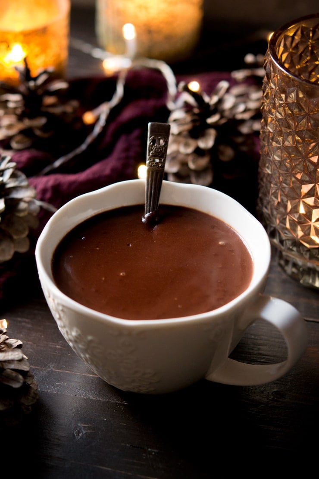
<question>I need to know: is the mug handle seen at <288, 332> over 0.3 meters from the camera?
(A) Yes
(B) No</question>
<answer>A</answer>
<question>Which sits in front relative to the camera, the white mug rim or the spoon in the mug seen at <155, 168>?
(A) the white mug rim
(B) the spoon in the mug</question>
<answer>A</answer>
<question>Say the depth of the white ceramic mug seen at <173, 336>.
(A) 0.341 meters
(B) 0.071 meters
(C) 0.156 meters</question>
<answer>A</answer>
<question>distance camera pixel <107, 177>
(A) 1.313 meters
(B) 0.808 meters
(C) 0.498 meters</question>
<answer>C</answer>
<question>Is it more than 0.15 meters from the camera to pixel <12, 391>?
(A) Yes
(B) No</question>
<answer>A</answer>
<question>What's farther from the viewpoint: pixel <280, 104> or pixel <116, 360>?
(A) pixel <280, 104>
(B) pixel <116, 360></question>
<answer>A</answer>
